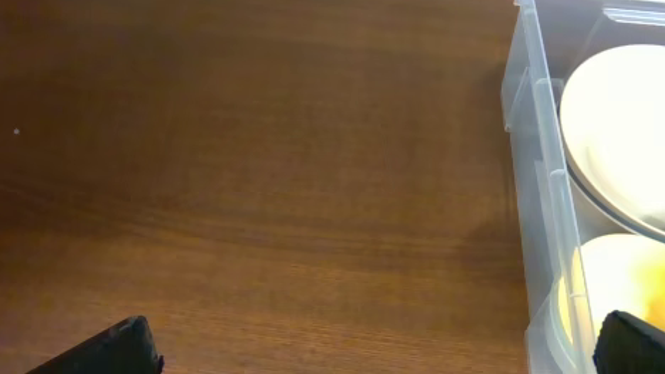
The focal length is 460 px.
<question>How much farther off is the spot at pixel 301,73 than the spot at pixel 624,181?</question>
<answer>4.8 inches</answer>
<question>camera to the spot at pixel 203,17 distance pls</question>
<answer>22.8 inches</answer>
<question>Give me the depth of the spot at pixel 625,320.</question>
<answer>3.2 inches</answer>
<question>Is the spot at pixel 172,250 in excess of 10 inches from the lens? Write 1 for yes and 0 for no.</question>
<answer>1</answer>
<question>Out of the spot at pixel 134,266 and the spot at pixel 90,131, which is closer in?</question>
<answer>The spot at pixel 134,266</answer>
<question>I need the actual distance from the spot at pixel 203,17 to the spot at pixel 172,250, not the on-screen one.</question>
<answer>12.2 inches</answer>
